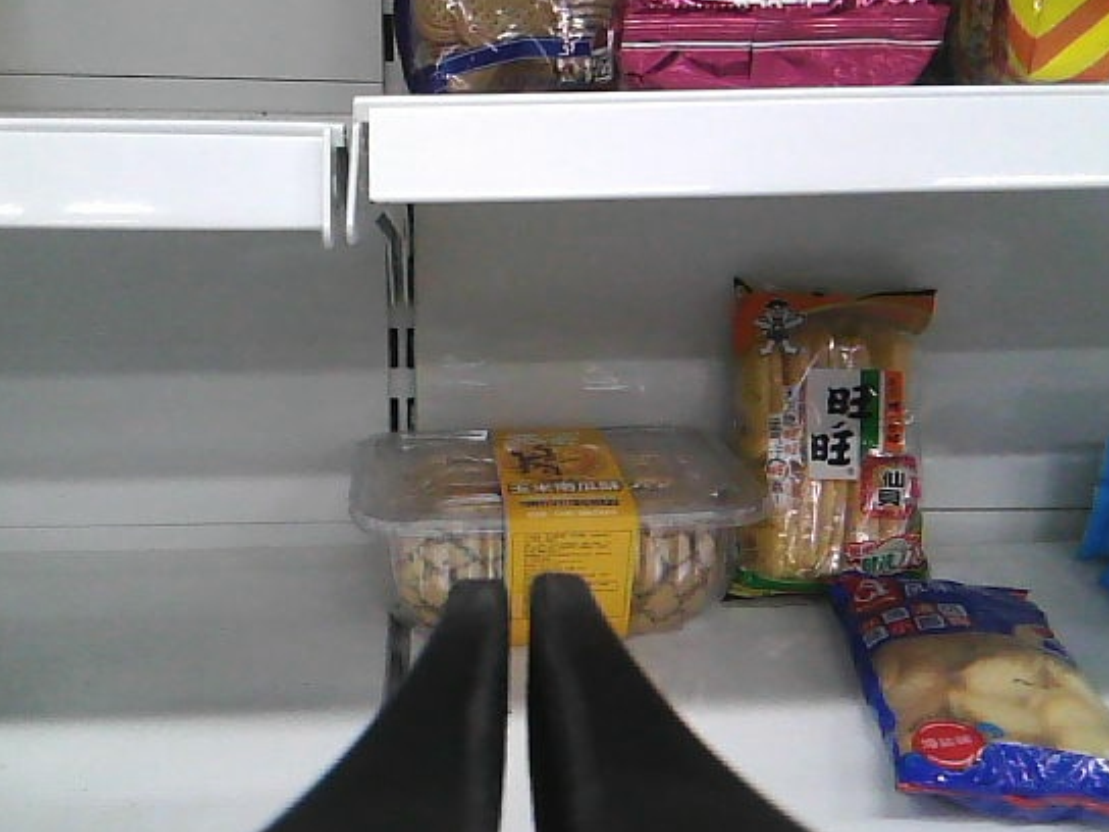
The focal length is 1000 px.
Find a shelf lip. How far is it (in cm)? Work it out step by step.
Location: (910, 137)
Edges: (760, 91), (762, 195)
Size in the image = sqrt((762 - 760)**2 + (195 - 91)**2) = 104 px
Physical size ~ 3.1 cm
Depth = focal length * physical size / size in the image = 1000 * 3.1 / 104 = 29.8 cm
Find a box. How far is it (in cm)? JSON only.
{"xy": [425, 492], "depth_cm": 58.4}
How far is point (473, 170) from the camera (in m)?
0.29
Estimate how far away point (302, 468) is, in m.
0.70
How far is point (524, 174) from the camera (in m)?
0.29
